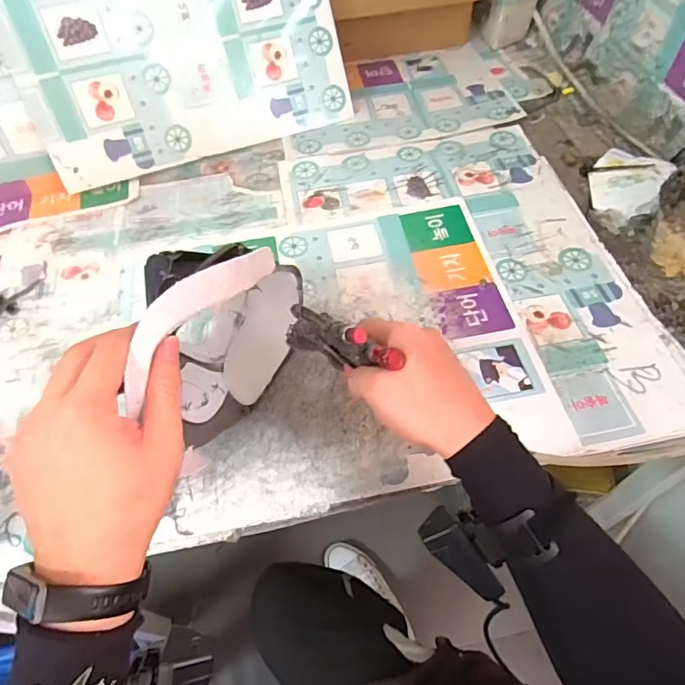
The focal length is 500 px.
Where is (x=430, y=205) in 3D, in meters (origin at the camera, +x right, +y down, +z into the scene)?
(0.124, -0.193, 0.700)

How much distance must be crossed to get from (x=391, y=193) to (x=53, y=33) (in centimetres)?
50.4

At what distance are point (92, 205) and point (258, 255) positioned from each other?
514 millimetres

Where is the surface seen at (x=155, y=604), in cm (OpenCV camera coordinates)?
(-40.6, 56.8, 108.2)

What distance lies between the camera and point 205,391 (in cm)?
48.9

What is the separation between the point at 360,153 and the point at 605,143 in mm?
377

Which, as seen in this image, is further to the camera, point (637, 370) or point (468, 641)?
point (468, 641)

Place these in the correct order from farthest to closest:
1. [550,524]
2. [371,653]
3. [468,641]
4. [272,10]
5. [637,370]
[468,641] > [272,10] > [371,653] > [637,370] > [550,524]

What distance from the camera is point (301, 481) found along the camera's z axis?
0.487 meters

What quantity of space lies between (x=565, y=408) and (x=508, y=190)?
1.138ft

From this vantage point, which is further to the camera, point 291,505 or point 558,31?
point 558,31

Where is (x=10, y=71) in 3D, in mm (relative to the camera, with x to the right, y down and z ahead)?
(-444, -363, 668)

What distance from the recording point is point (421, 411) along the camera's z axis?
339mm

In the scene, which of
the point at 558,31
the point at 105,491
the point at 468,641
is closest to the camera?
the point at 105,491

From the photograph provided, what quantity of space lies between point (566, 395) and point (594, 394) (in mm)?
32

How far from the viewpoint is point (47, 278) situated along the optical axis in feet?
2.170

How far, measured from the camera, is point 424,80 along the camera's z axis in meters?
0.897

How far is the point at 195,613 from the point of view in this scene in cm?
110.1

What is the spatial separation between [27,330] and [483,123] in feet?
2.390

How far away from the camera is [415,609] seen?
1.092 metres

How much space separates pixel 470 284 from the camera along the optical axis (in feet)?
2.019

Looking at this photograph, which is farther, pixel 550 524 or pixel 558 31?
pixel 558 31

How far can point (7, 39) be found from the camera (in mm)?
649
